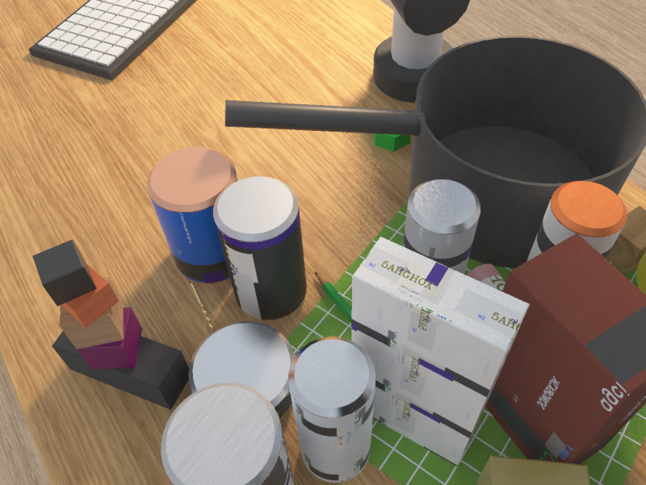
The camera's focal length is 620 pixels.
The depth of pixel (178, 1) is 0.847 m.
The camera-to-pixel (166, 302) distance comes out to 0.565 m.
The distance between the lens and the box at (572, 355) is 0.355 m.
